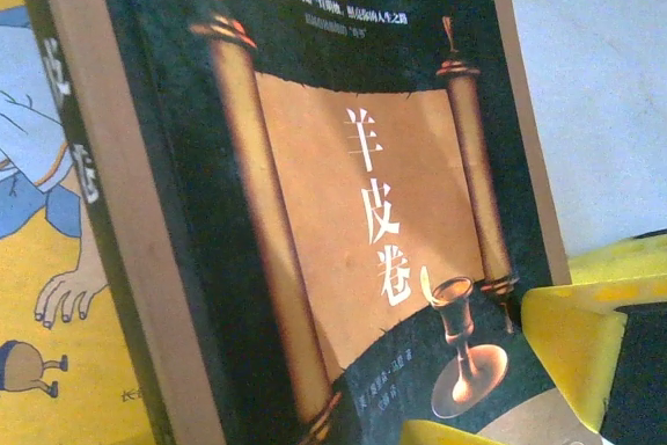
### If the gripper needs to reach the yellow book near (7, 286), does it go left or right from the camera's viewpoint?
left

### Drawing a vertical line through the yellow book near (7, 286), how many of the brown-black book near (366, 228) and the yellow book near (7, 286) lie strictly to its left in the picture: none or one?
none

